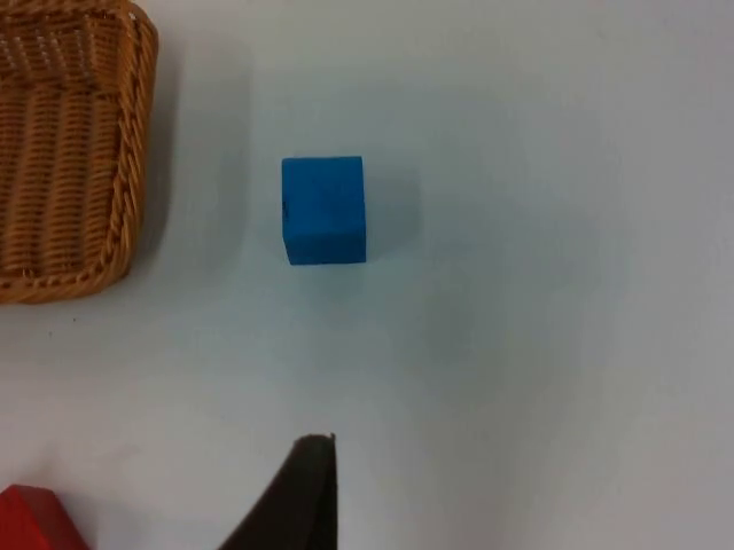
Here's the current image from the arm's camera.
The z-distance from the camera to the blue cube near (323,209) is 40.7 centimetres.
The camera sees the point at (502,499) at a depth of 40.1 centimetres.
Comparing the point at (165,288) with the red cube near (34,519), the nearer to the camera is the red cube near (34,519).
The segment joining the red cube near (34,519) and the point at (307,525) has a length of 32.3 centimetres.
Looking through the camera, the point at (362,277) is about 44.4 centimetres away.
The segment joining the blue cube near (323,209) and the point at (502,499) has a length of 19.6 centimetres.
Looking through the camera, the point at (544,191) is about 46.3 centimetres away.
